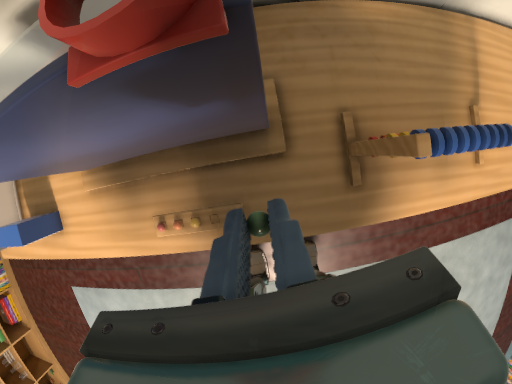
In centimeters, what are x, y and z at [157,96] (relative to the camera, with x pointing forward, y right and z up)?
(11.7, -5.3, 5.1)

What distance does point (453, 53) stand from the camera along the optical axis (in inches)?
13.11

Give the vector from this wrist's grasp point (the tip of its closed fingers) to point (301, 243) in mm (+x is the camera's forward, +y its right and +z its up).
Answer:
(-52, 17, -6)

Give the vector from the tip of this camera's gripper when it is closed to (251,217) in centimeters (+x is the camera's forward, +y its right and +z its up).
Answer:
(-1.0, -0.4, 0.1)

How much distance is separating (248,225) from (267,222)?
0.037 ft

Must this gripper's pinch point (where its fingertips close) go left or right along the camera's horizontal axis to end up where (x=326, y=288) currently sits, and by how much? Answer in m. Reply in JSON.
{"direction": "right", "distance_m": 0.017}

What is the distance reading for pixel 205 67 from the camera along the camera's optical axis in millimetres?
94

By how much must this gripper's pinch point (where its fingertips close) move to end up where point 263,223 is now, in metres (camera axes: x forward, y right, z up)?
(-0.013, 0.003, -0.002)

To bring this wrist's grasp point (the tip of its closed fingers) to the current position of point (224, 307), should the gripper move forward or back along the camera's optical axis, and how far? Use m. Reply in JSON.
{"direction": "back", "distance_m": 0.090}

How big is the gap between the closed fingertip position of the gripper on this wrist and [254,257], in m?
1.065

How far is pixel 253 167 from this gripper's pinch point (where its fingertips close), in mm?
252

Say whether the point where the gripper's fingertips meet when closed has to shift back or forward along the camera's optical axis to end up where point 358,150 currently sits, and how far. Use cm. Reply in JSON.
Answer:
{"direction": "forward", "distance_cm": 17.0}

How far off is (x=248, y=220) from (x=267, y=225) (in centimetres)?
1.2

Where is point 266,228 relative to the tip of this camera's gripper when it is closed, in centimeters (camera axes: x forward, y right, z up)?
(-1.2, 0.4, -0.5)

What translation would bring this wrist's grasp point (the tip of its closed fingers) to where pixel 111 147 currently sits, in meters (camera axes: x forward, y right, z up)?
(0.084, -0.161, 0.065)

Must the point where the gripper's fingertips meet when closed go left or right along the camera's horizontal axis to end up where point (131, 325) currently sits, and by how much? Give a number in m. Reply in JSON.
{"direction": "left", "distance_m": 0.040}

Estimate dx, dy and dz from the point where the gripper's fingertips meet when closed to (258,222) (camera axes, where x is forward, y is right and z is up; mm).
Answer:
(-13, 0, -1)

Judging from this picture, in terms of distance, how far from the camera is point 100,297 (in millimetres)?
1353

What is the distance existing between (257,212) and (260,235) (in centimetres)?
1.4

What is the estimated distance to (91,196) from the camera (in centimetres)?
42.8
